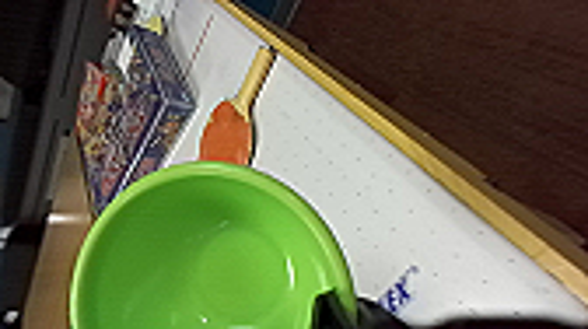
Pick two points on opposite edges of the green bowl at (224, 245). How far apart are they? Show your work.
Physical size: about 11.7 cm
Endpoints: (82, 245), (337, 245)
Size in the image = 337 - 82 = 255 px
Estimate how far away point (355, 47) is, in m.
1.35
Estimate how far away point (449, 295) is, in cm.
25.4
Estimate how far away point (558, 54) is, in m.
0.82
